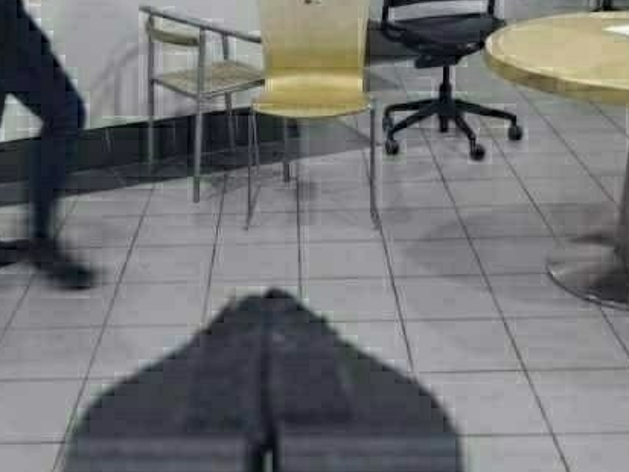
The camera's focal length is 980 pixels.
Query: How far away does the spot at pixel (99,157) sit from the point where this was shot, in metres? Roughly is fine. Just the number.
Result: 3.61
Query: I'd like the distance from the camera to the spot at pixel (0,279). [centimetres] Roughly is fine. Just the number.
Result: 286
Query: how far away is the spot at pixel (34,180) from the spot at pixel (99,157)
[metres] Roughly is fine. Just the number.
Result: 0.89
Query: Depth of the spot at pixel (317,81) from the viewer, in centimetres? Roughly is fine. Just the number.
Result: 326
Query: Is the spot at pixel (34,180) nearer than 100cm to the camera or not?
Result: no
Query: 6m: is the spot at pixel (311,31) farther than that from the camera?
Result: no
